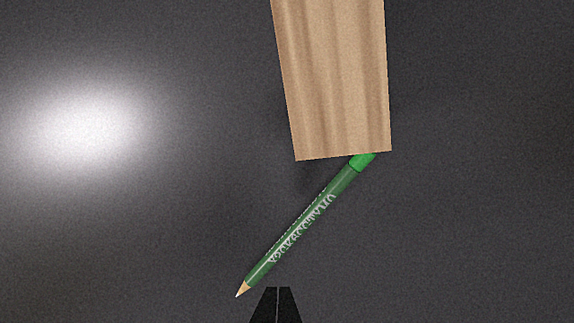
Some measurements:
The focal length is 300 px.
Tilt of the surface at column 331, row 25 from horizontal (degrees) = 0 deg
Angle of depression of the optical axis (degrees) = 69 deg
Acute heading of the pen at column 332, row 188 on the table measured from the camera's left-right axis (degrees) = 54 deg
